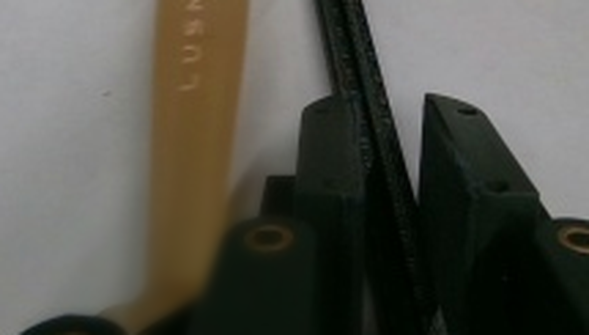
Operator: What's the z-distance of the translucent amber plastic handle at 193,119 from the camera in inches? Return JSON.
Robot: {"estimate_in": 4.0}
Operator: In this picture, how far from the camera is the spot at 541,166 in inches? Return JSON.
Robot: {"estimate_in": 4.4}
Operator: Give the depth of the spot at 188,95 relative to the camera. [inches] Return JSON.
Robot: {"estimate_in": 4.0}
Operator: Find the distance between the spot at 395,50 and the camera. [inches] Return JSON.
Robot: {"estimate_in": 4.7}
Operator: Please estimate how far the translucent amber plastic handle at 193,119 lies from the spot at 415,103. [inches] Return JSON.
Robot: {"estimate_in": 1.5}
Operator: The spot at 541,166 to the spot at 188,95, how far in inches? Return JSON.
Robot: {"estimate_in": 2.7}
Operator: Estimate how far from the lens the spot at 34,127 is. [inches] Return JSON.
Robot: {"estimate_in": 4.6}
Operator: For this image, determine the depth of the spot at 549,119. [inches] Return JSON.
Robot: {"estimate_in": 4.6}
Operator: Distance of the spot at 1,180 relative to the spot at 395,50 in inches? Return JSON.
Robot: {"estimate_in": 3.1}
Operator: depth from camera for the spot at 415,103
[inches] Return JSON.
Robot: {"estimate_in": 4.1}
